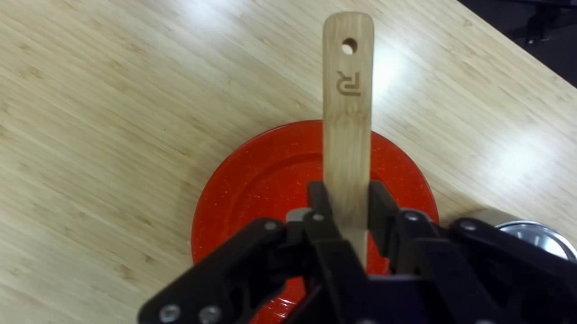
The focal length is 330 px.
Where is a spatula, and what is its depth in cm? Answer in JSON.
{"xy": [346, 149], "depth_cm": 15.6}
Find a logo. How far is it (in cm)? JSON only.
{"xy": [348, 84], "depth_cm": 15.2}
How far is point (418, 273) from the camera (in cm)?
10.2
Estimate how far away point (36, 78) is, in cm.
32.8
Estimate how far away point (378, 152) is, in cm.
33.2
